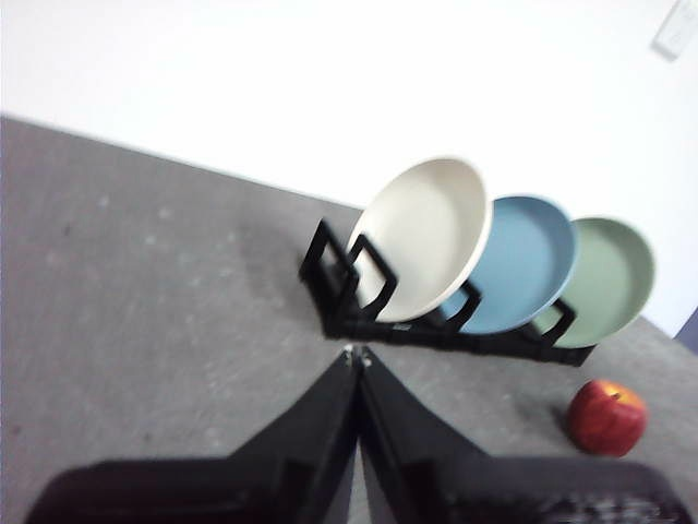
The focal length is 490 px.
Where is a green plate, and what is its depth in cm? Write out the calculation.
Location: (609, 288)
Endpoints: (599, 340), (617, 222)
Span in the image = sqrt((617 - 599)^2 + (340 - 222)^2) = 119 px
Physical span: about 16.7 cm
Depth = focal length * physical span / span in the image = 490 * 16.7 / 119 = 68.8 cm
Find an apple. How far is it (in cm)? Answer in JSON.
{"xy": [606, 414], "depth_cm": 50.0}
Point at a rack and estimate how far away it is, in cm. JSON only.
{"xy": [333, 283], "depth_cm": 53.0}
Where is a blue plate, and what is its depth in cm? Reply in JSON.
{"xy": [521, 272], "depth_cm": 60.5}
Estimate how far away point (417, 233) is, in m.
0.587
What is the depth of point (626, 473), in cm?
5.5
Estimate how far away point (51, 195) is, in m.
0.529
